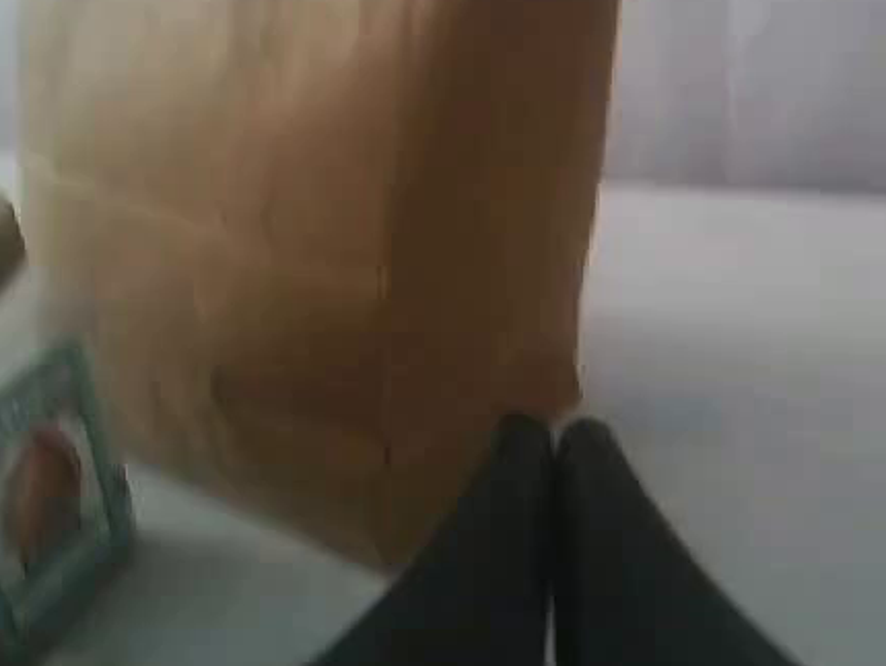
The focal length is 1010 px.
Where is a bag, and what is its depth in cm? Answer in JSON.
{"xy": [310, 163], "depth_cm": 34.3}
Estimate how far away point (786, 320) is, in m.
0.564
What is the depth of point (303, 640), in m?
0.361
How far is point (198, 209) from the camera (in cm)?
38.1
